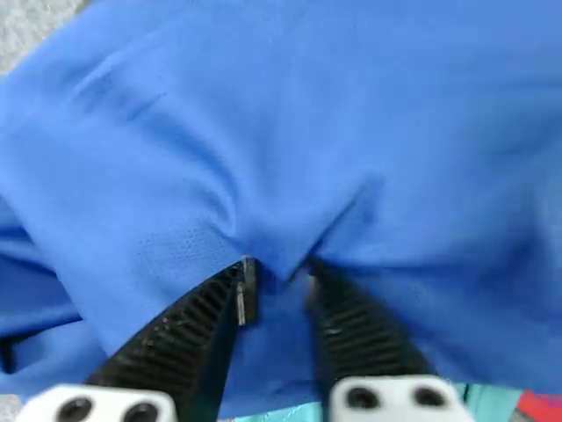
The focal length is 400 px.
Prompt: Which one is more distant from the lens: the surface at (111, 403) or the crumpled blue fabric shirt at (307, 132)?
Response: The crumpled blue fabric shirt at (307, 132).

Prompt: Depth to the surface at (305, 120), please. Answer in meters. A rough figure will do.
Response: 0.13 m.

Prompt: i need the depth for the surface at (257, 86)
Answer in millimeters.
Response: 132 mm.

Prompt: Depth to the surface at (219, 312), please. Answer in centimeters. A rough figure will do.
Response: 11 cm.

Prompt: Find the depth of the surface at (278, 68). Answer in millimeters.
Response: 132 mm.

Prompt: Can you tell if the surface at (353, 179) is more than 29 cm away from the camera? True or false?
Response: False.

